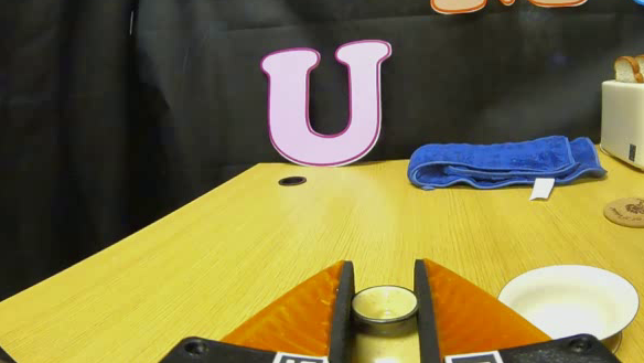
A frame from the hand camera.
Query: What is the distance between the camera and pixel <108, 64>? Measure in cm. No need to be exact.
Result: 60 centimetres
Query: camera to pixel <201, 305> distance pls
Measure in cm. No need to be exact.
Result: 28 centimetres
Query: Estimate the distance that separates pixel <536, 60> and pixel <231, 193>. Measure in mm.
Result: 643 millimetres
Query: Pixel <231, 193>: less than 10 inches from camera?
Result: no
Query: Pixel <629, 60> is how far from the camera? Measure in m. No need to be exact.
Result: 0.38 metres
